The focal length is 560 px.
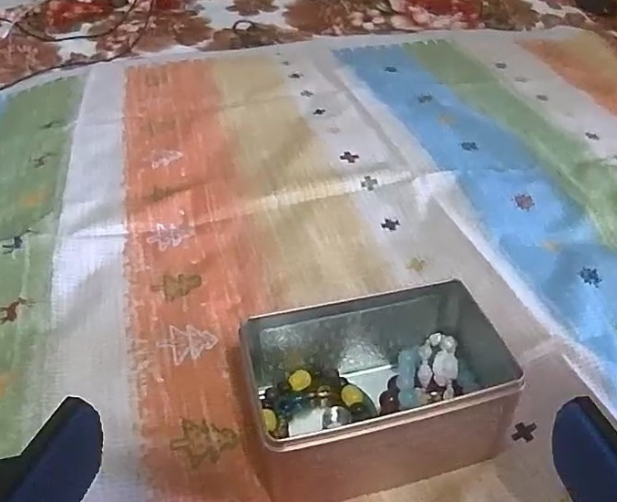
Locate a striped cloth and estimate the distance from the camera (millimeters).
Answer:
[281,195], 524 millimeters

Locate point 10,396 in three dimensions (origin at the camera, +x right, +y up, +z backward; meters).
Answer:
(-0.206, -0.100, -0.338)

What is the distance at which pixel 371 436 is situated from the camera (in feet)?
0.863

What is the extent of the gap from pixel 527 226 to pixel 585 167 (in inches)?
6.24

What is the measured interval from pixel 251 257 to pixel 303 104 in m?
0.286

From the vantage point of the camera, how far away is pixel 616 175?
56.0 centimetres

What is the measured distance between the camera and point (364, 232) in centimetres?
48.4

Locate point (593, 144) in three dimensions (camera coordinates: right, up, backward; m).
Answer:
(0.349, 0.131, -0.616)

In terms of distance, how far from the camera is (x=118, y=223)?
497 mm

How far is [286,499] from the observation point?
0.920 ft

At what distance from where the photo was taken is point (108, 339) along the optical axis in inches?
15.10

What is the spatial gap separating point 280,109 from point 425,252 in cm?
29.9

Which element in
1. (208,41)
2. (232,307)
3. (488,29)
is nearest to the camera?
(232,307)

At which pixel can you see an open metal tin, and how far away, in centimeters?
(390,460), 27.9 centimeters

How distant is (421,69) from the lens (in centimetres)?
77.9

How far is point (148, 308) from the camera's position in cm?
41.3

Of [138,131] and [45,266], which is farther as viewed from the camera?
[138,131]

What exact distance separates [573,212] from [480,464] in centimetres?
30.5

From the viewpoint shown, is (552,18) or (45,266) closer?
(45,266)
